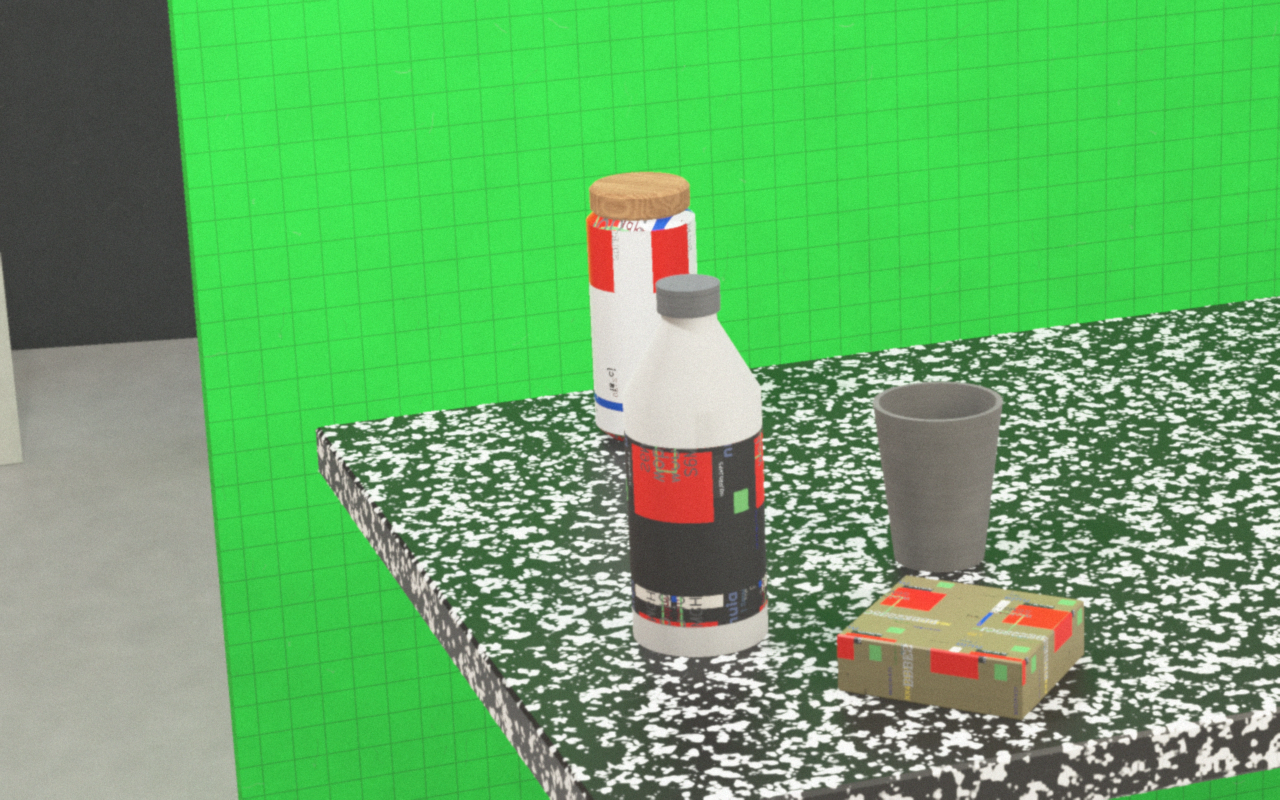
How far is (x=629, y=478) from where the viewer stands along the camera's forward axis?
1461 mm

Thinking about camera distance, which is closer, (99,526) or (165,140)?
(99,526)

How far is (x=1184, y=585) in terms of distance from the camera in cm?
152.6

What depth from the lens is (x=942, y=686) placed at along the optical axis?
1.393 m

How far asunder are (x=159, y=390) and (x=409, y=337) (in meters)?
1.998

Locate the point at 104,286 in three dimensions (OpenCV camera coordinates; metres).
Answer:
(-0.748, -0.159, 4.319)

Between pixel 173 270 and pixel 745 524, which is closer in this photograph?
pixel 745 524

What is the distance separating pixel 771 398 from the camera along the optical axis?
72.40 inches

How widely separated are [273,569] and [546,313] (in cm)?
26.7

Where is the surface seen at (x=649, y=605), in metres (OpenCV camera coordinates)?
(0.005, 0.098, 1.468)

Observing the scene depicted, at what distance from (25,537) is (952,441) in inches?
88.64

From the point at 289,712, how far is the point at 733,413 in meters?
0.885

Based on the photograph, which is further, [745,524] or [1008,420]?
[1008,420]

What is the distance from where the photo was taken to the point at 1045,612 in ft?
4.676

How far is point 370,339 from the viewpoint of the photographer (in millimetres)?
2177

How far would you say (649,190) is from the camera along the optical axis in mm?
1731

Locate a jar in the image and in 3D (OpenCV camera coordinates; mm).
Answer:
[626, 273], at (-8, -71, 1734)

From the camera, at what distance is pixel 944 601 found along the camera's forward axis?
1.443 metres

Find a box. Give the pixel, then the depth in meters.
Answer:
(961, 647), 1.390 meters
